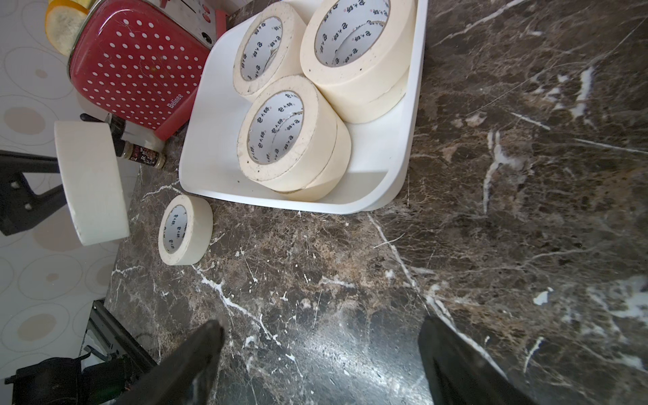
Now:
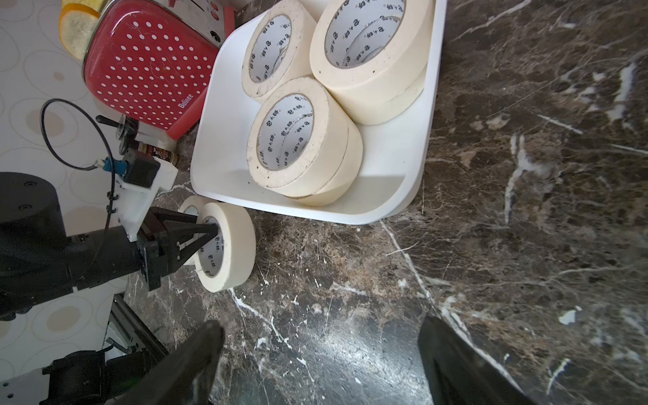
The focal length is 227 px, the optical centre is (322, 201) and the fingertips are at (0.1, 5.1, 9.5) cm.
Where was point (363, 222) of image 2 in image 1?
[351, 212]
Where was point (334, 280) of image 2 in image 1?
[323, 274]
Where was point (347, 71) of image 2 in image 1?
[335, 69]
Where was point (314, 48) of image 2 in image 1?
[304, 48]
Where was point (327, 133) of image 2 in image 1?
[316, 127]
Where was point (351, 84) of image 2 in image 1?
[339, 81]
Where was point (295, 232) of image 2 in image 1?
[284, 229]
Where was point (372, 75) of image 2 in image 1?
[359, 72]
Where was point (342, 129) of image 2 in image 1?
[330, 125]
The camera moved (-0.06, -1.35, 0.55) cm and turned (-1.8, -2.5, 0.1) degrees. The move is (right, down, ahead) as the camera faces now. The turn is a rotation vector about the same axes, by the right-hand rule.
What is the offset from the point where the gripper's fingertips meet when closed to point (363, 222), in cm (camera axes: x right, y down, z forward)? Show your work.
Match in image 1: (351, 212)
Lens distortion: small
Without the rotation = (351, 212) rotated by (1.8, 2.5, -0.1) degrees = (361, 205)
Parallax in y = 205 - 222 = -17 px
Pixels from centre = 205 - 201 = 4 px
Depth = (focal length * move down - pixels from centre * move ahead) / parallax = (227 * (-1.35) - 4 * 0.55) / (-17) = (-306.45 - 2.2) / (-17) = -308.65 / (-17) = 18.2 cm
Right of the camera = (x - centre x) * depth / focal length = (363 - 322) * 18.2 / 227 = 3.3 cm
Down from the camera = (y - centre y) * depth / focal length = (222 - 201) * 18.2 / 227 = 1.7 cm
From the fingertips = (right, down, depth) - fingertips = (3.3, 1.7, 18.2) - (0.1, 5.1, 9.5) = (3.2, -3.4, 8.7) cm
Between the fingers? no
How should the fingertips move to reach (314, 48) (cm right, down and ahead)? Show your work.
Match in image 1: (304, 48)
Lens distortion: small, but non-square pixels can throw off triangulation
Estimated depth ≈ 23.6 cm
Right of the camera ≈ -0.9 cm
Down from the camera ≈ -14.8 cm
From the fingertips = (right, down, depth) - fingertips = (-0.9, -14.8, 23.6) - (0.1, 5.1, 9.5) = (-1.0, -19.9, 14.1) cm
Between the fingers? no
